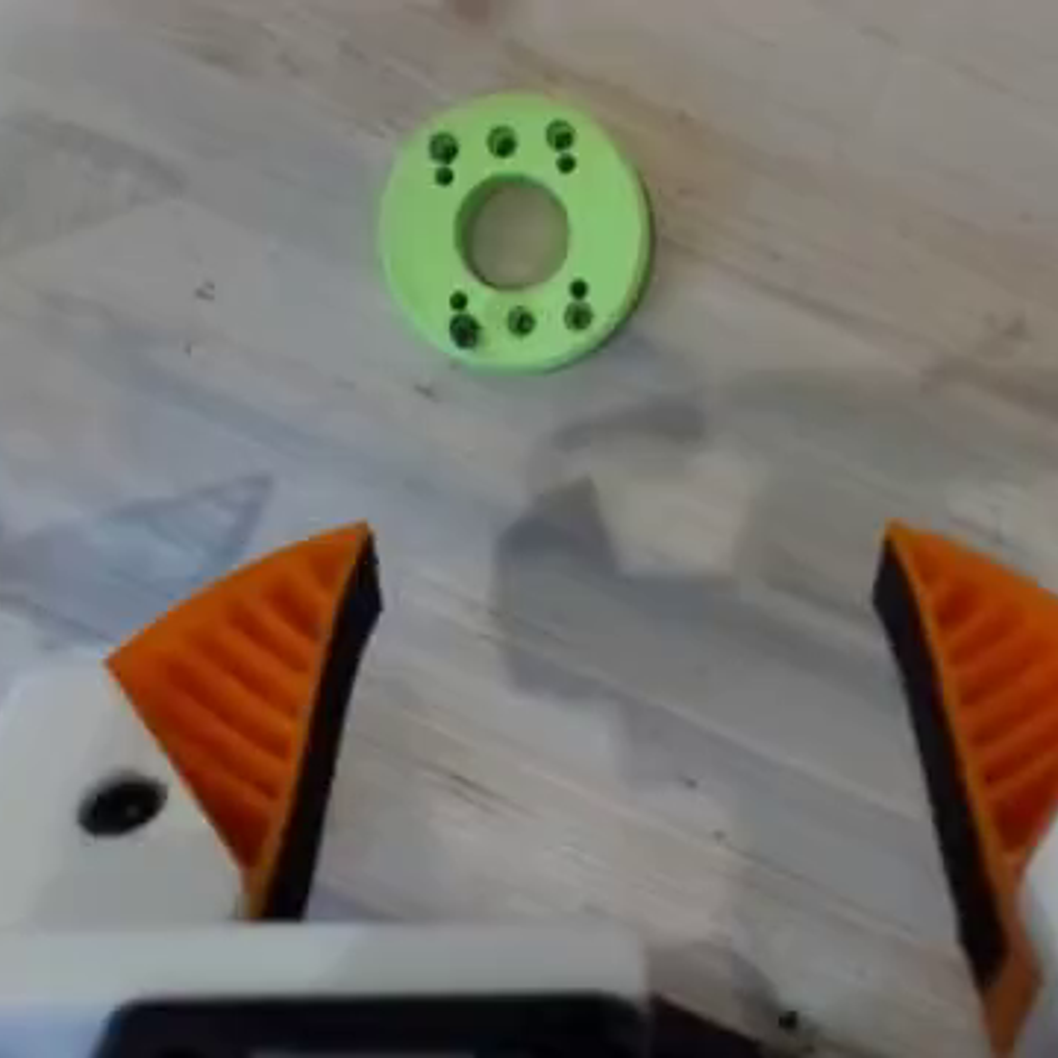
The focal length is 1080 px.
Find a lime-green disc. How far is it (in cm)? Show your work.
Location: (509, 136)
Edge pixels: (515, 95), (515, 371)
Apparent span = 371 - 95 = 276 px
True span ≈ 8.9 cm
Distance from the camera = focal length × true span / apparent span = 1080 × 8.9 / 276 = 34.8 cm
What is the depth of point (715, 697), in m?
0.385
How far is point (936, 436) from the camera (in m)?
0.369
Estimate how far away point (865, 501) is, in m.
0.373
